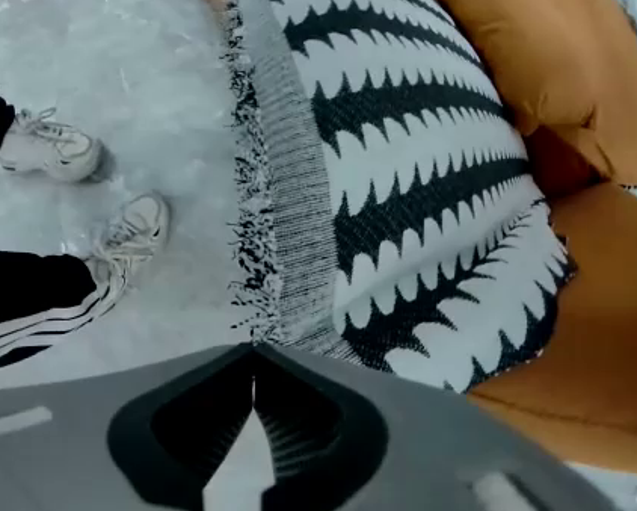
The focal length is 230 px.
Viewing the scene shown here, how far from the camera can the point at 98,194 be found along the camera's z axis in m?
0.307

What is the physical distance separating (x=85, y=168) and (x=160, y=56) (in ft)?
1.149

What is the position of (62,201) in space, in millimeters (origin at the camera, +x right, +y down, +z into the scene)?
(-507, -99, 268)

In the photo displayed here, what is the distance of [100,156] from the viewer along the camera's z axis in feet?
0.943

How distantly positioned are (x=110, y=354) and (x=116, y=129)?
0.485 meters

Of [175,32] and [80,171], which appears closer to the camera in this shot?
[80,171]

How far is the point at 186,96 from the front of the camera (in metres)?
0.379

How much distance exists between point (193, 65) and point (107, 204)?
15.51 inches

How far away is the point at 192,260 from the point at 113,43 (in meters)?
0.625

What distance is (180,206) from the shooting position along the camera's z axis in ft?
1.260

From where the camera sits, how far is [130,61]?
0.309m

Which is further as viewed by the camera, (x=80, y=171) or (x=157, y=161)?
(x=157, y=161)

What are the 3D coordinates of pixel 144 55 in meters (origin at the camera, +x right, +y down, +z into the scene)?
(-0.397, -0.495, 0.323)

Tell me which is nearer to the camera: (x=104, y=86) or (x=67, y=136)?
(x=67, y=136)

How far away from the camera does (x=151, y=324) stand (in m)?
0.360

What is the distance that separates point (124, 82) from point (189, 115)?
19.7 cm

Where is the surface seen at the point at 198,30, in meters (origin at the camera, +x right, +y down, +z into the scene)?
(-0.281, -0.600, 0.380)

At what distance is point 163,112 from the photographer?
0.359 metres

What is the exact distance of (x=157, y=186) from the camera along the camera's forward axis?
363 mm

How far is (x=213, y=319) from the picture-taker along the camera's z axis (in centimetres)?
41.1

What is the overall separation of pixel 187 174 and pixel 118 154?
162mm
